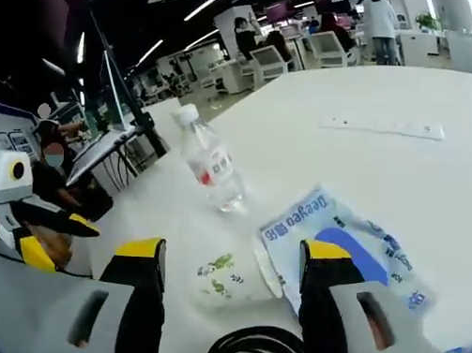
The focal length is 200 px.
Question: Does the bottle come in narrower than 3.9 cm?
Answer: No

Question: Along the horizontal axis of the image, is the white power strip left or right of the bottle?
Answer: Right

